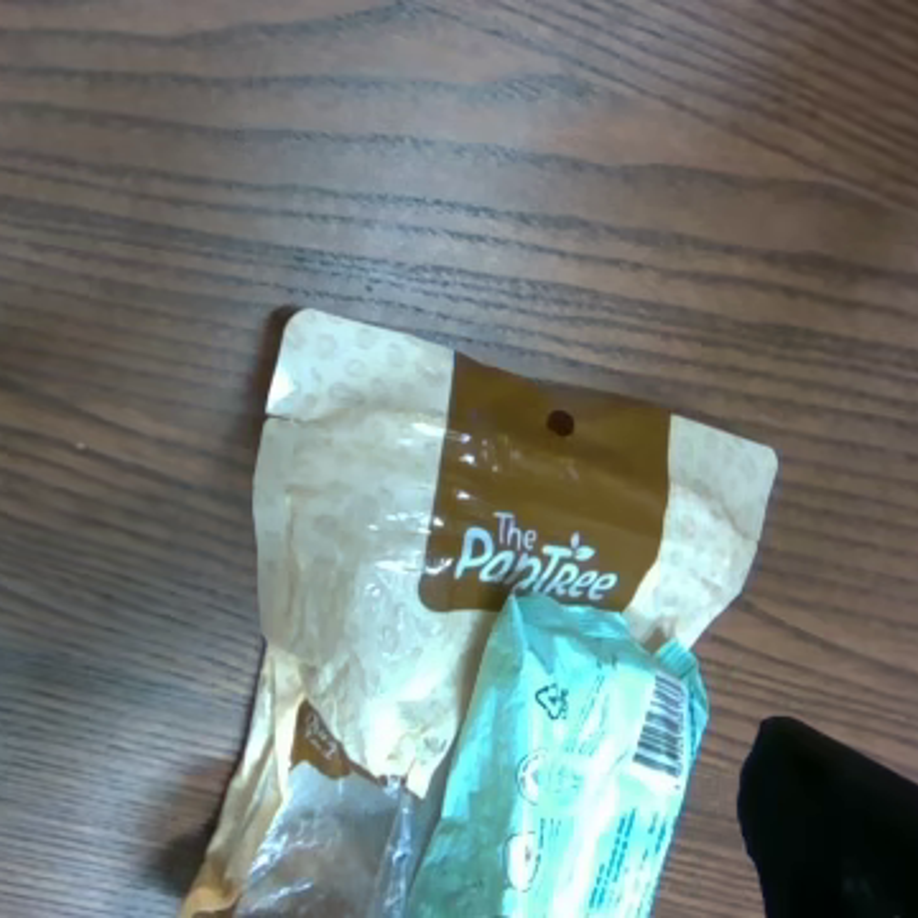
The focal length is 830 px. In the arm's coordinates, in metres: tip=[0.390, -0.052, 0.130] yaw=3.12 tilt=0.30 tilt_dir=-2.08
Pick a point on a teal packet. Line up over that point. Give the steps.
Teal packet: at (575, 753)
Spot straight below the gripper: (268, 516)
Gap right in the image: about 0.072 m
Gap up in the image: about -0.055 m
Image right, in the arm's axes = (cos(yaw), sin(yaw)) = (cos(3.12), sin(3.12)) = (-1.000, 0.022)
Image up, in the arm's axes = (-sin(yaw), cos(yaw)) = (-0.022, -1.000)
Move = gap right * image right + gap up * image up = 0.072 * (-1.000, 0.022) + (-0.055) * (-0.022, -1.000) = (-0.071, 0.057) m
New position = tip + move = (0.390, -0.052) + (-0.071, 0.057) = (0.319, 0.005) m
Length of the move = sqrt((-0.071)^2 + 0.057^2) = 0.091 m
Lined up before moving (within 0.02 m)? 0.091 >= 0.02, so no
